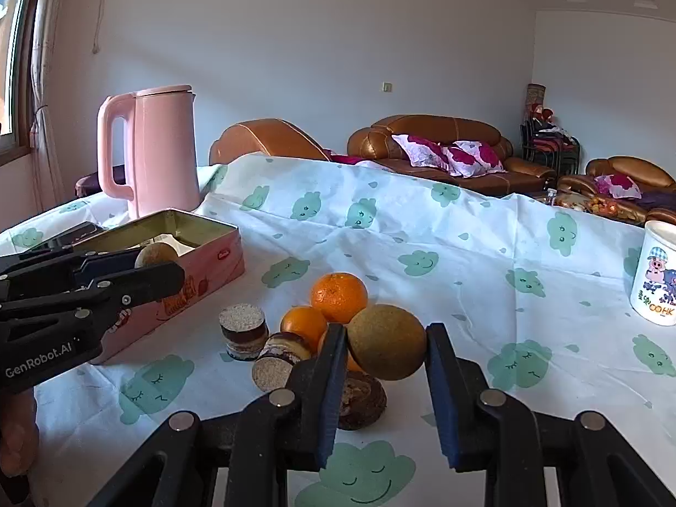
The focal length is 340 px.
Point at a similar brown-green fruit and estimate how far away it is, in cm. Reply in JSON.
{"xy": [386, 339], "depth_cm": 10.5}
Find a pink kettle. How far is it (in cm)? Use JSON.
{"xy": [158, 136], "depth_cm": 41.9}
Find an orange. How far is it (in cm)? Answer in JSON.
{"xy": [338, 295], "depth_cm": 25.8}
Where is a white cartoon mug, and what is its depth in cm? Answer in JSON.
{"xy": [660, 280], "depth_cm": 26.8}
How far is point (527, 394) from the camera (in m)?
0.20
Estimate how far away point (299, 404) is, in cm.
7.3
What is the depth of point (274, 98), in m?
2.37
